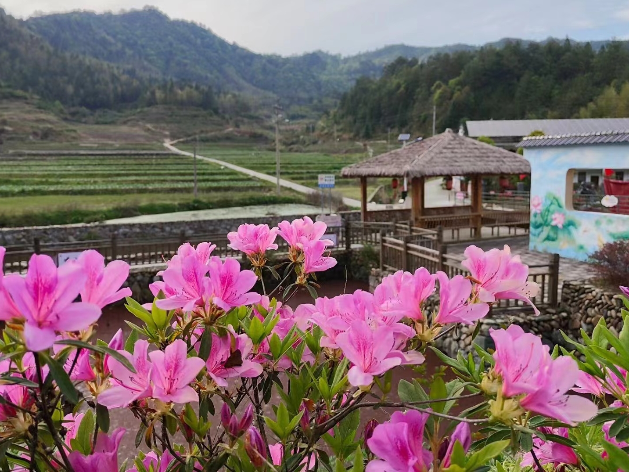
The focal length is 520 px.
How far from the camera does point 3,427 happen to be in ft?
2.29

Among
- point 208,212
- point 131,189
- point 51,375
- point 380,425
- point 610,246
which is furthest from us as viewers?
point 131,189

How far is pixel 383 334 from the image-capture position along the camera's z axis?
754mm

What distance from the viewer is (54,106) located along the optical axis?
220 ft

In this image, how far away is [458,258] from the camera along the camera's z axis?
7021mm

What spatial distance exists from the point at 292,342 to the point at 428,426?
13.0 inches

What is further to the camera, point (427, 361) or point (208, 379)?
point (427, 361)

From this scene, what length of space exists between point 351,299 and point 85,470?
1.57ft

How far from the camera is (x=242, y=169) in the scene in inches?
1469

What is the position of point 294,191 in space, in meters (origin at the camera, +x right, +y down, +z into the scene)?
(-1.00, -2.19, 25.48)

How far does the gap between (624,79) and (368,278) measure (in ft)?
154

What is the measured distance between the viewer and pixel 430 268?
7185 millimetres

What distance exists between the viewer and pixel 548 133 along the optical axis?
88.3 ft

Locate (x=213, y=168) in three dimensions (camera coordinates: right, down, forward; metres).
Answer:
(-7.13, -4.75, 36.35)

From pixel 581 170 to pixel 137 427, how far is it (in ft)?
28.1

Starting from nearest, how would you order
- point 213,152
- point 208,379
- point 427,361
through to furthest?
point 208,379
point 427,361
point 213,152

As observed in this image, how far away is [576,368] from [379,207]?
20.7 meters

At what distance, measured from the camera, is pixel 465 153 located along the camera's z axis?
11.4 metres

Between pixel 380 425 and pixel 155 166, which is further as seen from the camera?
pixel 155 166

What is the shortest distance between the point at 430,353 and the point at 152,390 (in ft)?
18.9

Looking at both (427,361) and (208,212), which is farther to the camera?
(208,212)

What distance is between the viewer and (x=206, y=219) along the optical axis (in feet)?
46.6

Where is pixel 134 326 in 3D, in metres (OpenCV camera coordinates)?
(-0.32, 0.16, 0.90)
